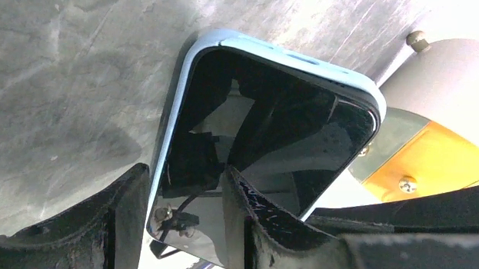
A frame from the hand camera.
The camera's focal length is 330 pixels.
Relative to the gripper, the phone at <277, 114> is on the right.
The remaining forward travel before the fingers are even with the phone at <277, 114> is 1.0 cm.
